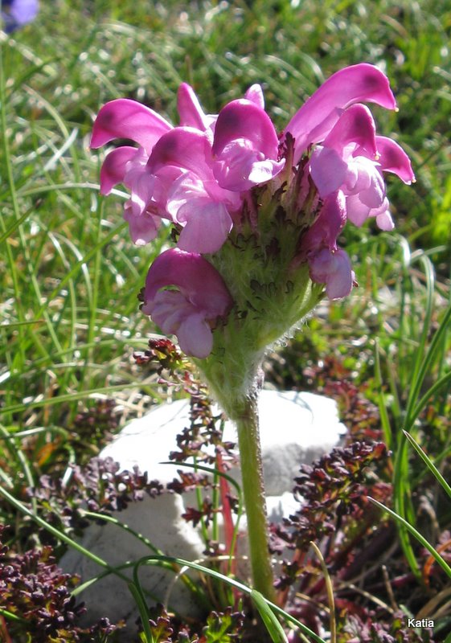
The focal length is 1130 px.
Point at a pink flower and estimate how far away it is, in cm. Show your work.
Pixel: (239, 165)
Endpoints: (128, 220), (398, 145)
Size in the image = √((398 - 128)² + (220 - 145)²) = 280 px
Physical size ≈ 5.2 cm
Depth = focal length · physical size / size in the image = 1130 · 5.2 / 280 = 21.0 cm
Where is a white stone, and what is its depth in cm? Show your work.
Pixel: (162, 513)
Endpoints: (83, 579), (319, 395)
Size in the image = √((319 - 83)² + (579 - 395)²) = 299 px
Physical size ≈ 7.4 cm
Depth = focal length · physical size / size in the image = 1130 · 7.4 / 299 = 28.0 cm
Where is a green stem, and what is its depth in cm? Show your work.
Pixel: (255, 497)
Endpoints: (247, 397), (264, 596)
Size in the image = √((264 - 247)² + (596 - 397)²) = 200 px
Physical size ≈ 4.1 cm
Depth = focal length · physical size / size in the image = 1130 · 4.1 / 200 = 23.2 cm
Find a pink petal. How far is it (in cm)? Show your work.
Pixel: (337, 102)
Endpoints: (291, 134), (382, 72)
Size in the image = √((382 - 291)² + (134 - 72)²) = 110 px
Physical size ≈ 2.1 cm
Depth = focal length · physical size / size in the image = 1130 · 2.1 / 110 = 21.6 cm
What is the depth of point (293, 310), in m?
0.217
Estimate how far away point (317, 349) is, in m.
0.346
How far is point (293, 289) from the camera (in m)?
0.215
